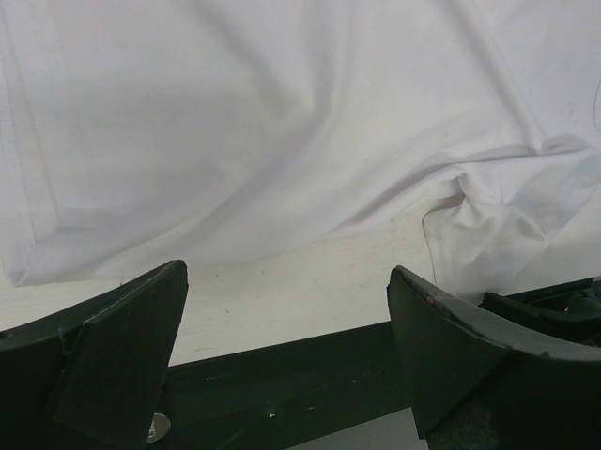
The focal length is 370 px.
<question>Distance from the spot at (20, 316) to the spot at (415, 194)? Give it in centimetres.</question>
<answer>29</answer>
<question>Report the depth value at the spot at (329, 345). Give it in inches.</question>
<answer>13</answer>
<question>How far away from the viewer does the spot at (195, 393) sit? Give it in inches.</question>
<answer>12</answer>
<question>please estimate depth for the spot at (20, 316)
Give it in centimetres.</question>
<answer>22</answer>
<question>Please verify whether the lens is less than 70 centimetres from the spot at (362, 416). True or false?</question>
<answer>True.</answer>
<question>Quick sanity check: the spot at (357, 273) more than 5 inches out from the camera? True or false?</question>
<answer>True.</answer>
